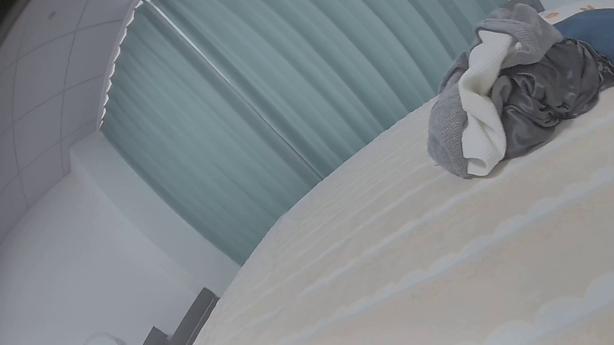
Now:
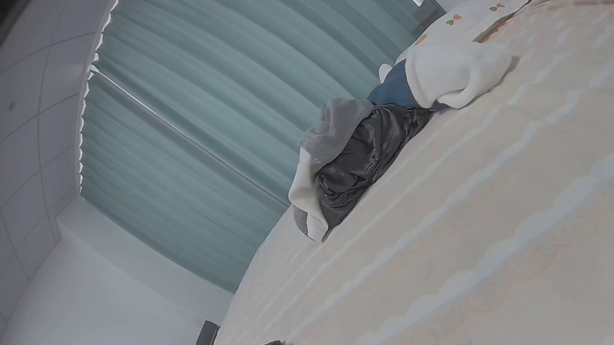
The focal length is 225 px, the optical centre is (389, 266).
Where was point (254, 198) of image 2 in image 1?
[287, 165]
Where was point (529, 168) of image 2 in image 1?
out of view
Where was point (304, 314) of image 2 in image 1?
[537, 290]
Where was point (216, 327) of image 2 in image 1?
[215, 297]
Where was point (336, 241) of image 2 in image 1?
[547, 171]
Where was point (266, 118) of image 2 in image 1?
[321, 79]
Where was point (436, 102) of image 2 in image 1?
out of view
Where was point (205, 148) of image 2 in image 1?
[246, 99]
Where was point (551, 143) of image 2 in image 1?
out of view
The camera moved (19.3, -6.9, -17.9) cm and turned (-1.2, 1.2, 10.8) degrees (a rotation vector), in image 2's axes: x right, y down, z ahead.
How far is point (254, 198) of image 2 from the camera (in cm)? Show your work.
Match in image 1: (287, 165)
Lens distortion: too large to triangulate
Estimated depth ≈ 170.4 cm
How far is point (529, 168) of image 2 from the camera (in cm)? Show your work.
Match in image 1: out of view, so can't triangulate
Estimated depth ≈ 13.3 cm
